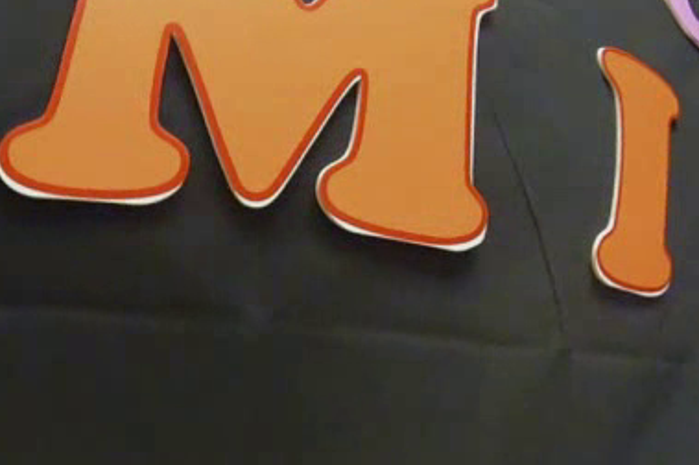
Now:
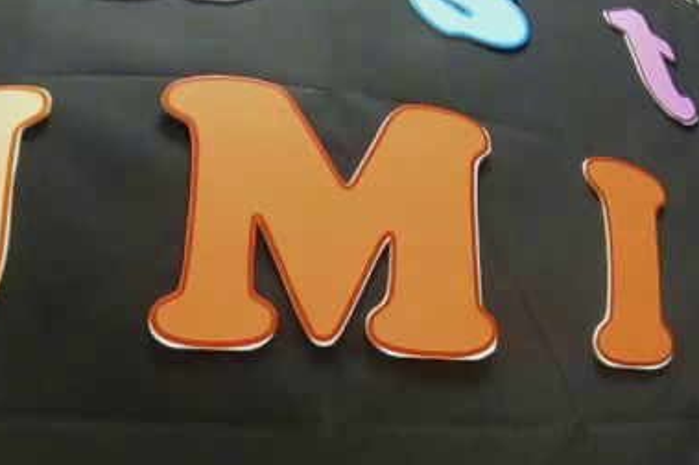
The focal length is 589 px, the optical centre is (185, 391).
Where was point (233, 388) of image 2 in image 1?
[120, 264]
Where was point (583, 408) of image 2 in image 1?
[572, 331]
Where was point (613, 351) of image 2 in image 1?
[611, 268]
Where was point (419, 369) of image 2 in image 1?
[382, 255]
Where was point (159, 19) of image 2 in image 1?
out of view
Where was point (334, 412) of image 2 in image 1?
[262, 305]
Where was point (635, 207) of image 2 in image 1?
[649, 112]
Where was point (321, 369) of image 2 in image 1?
[249, 245]
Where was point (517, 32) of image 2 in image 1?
out of view
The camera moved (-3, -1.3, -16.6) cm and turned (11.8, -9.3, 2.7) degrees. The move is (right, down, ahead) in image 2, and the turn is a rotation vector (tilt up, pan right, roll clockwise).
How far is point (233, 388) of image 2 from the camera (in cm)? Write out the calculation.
Same point in image 1: (120, 264)
Lens distortion: too large to triangulate
Depth ≈ 54.9 cm
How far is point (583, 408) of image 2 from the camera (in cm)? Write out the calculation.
Same point in image 1: (572, 331)
Lens distortion: too large to triangulate
Depth ≈ 58.7 cm
